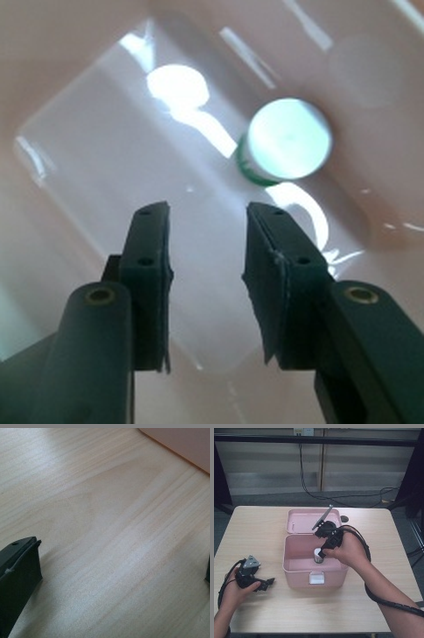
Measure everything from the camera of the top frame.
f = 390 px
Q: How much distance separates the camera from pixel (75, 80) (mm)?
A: 242 millimetres
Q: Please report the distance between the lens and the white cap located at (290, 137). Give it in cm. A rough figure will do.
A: 19 centimetres
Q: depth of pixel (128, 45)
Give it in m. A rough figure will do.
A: 0.25 metres
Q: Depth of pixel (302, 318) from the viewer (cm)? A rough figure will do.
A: 8 centimetres
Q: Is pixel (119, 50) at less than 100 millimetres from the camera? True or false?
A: false
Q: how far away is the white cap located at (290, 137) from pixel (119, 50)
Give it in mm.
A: 130 millimetres
